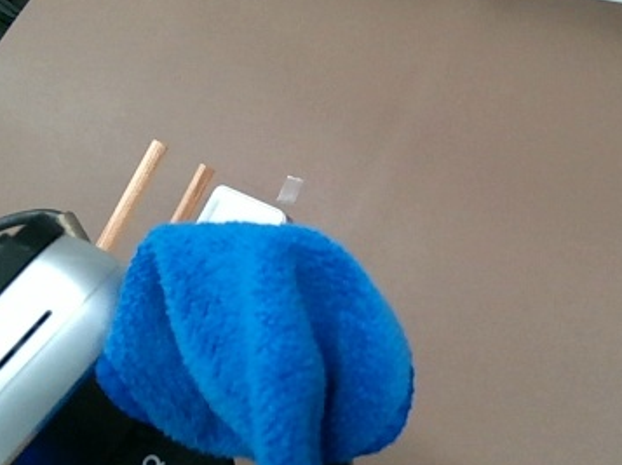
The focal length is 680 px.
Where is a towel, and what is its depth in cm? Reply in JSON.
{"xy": [256, 343], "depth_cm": 12.0}
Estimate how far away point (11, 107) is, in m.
1.006
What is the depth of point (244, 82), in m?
0.800
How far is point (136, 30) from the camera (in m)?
0.932
